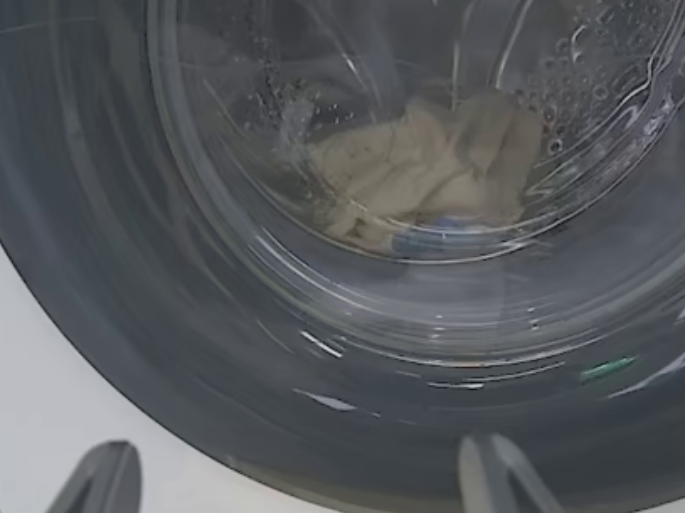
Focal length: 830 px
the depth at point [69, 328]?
43.1 cm
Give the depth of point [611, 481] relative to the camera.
41.8 cm
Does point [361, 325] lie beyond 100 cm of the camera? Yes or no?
no
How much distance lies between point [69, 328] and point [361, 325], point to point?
15.8 cm
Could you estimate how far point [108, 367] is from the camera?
44.0 cm
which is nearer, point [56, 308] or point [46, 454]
point [56, 308]
